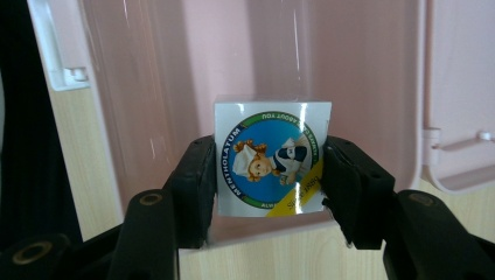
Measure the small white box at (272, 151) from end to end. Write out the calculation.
Actual span ~ 4.5 cm
Opposite edges: (272, 216), (273, 102)
Span in the image = sqrt((273 - 272)**2 + (216 - 102)**2) = 114 px
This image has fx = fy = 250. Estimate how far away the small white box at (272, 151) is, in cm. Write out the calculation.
Distance from the camera = focal length * actual span / span in the image = 250 * 4.5 / 114 = 9.9 cm
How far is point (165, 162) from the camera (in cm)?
24.3
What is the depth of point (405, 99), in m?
0.14
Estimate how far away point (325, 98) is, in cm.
24.7
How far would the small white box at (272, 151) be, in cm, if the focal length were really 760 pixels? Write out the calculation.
Distance from the camera = focal length * actual span / span in the image = 760 * 4.5 / 114 = 30.0 cm
